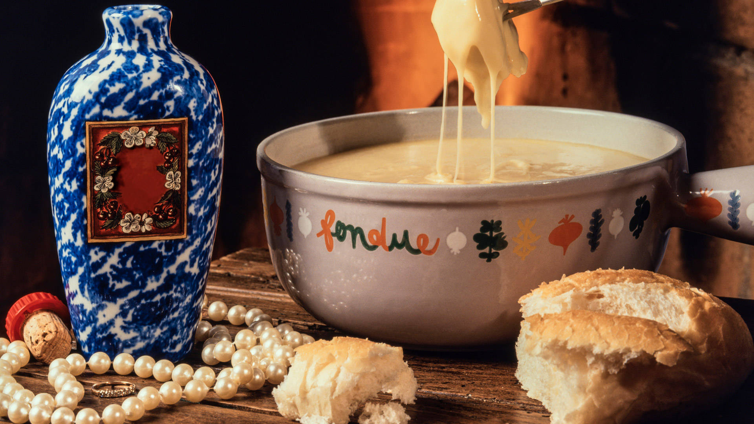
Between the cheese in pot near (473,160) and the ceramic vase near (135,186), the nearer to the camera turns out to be the ceramic vase.
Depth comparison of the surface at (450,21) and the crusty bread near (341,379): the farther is the surface at (450,21).
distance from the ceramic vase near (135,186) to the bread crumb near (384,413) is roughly 6 in
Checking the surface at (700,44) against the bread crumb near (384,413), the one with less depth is the bread crumb near (384,413).
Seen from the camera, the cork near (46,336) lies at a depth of 22 in.
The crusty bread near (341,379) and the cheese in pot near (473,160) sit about 8 in from each other.
